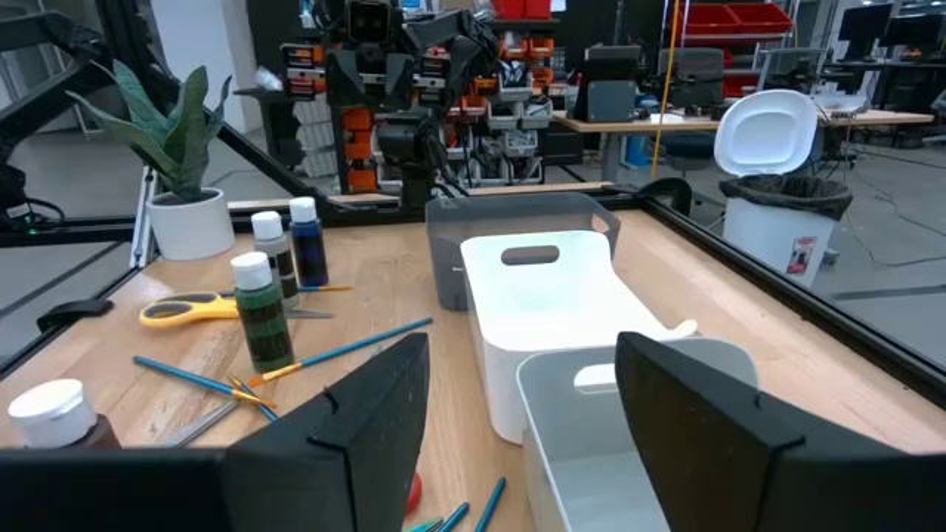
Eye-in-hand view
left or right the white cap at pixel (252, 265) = left
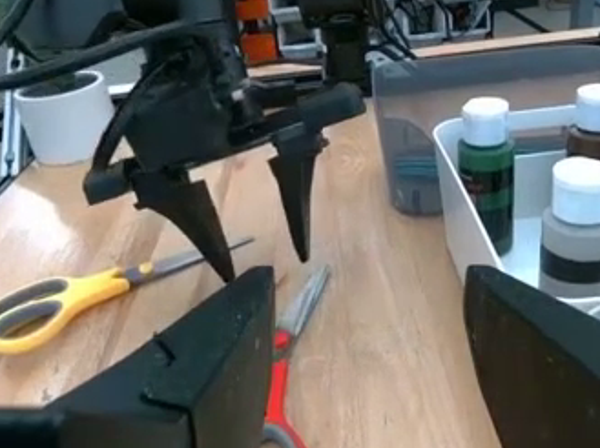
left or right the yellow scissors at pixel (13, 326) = left
